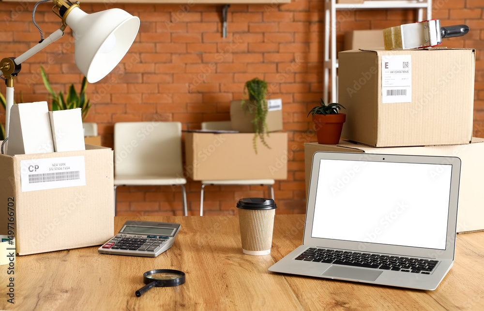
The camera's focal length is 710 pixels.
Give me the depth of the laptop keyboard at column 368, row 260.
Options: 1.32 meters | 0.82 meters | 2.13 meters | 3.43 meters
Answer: 1.32 meters
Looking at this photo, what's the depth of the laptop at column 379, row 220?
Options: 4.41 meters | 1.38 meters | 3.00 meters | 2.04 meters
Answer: 1.38 meters
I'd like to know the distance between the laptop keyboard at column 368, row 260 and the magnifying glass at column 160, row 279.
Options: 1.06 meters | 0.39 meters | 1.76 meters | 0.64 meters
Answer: 0.39 meters
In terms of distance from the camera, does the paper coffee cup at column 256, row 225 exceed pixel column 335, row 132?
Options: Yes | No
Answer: No
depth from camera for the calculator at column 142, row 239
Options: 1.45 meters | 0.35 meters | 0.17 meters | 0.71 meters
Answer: 1.45 meters
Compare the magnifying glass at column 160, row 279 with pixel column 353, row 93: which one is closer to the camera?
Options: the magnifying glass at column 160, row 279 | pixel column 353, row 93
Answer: the magnifying glass at column 160, row 279
